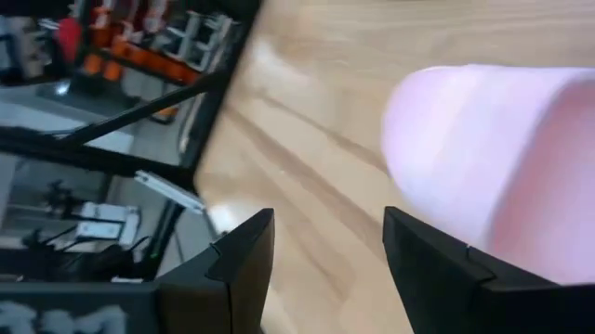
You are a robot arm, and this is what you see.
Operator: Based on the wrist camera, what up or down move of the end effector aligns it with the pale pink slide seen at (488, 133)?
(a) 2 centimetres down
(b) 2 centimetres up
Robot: (b) 2 centimetres up
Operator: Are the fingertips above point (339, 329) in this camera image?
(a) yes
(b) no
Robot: (a) yes
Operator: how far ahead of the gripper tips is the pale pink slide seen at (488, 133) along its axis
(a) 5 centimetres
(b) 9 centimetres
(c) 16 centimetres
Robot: (a) 5 centimetres
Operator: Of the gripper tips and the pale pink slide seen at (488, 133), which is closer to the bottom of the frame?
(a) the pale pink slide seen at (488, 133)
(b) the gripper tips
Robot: (b) the gripper tips
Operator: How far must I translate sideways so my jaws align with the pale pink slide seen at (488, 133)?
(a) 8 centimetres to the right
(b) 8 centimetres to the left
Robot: (a) 8 centimetres to the right
